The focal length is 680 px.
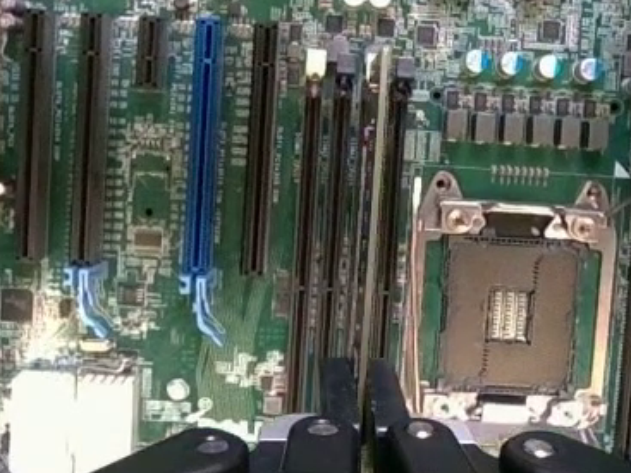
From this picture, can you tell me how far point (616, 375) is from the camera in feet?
0.854

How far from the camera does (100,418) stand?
0.245 meters

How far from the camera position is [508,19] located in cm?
24.2

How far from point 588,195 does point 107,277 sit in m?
0.179

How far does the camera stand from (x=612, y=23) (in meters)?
0.243

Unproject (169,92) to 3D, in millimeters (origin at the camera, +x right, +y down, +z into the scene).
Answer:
(-53, -52, 240)

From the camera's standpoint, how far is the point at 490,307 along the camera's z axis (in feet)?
0.831

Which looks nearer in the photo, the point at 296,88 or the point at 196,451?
the point at 196,451

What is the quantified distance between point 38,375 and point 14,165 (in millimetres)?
76

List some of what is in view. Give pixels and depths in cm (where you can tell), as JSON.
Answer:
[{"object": "ram", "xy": [370, 212]}, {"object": "blue socket", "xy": [205, 153], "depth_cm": 23.5}, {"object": "silver processor socket", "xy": [509, 308], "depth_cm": 25.3}]

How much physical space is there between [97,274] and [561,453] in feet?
0.588

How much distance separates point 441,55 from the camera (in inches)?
9.54

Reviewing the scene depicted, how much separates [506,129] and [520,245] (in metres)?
0.043

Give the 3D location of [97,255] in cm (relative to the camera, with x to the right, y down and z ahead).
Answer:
(-7.8, 0.7, 24.1)

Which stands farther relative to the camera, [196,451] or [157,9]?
[157,9]

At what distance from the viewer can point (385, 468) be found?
115 mm

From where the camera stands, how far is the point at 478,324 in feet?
0.831
